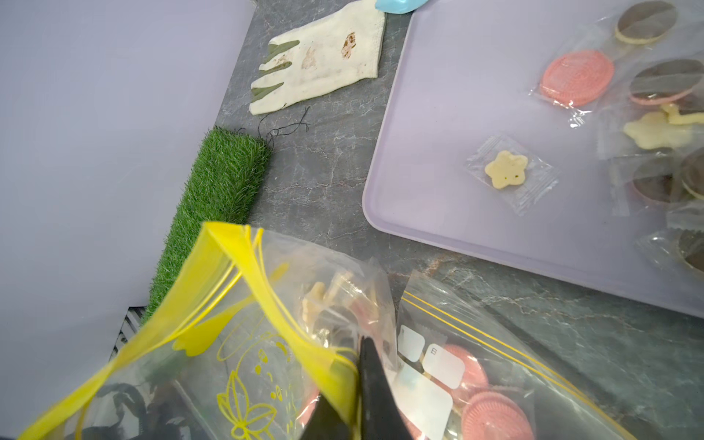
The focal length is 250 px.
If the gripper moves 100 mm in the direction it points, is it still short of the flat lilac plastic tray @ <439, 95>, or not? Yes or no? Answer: yes
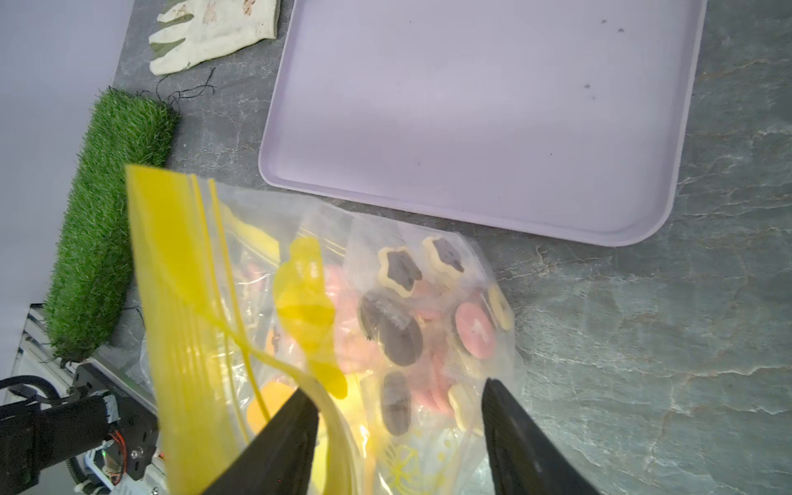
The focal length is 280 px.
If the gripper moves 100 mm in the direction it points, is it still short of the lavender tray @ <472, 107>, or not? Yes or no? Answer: yes
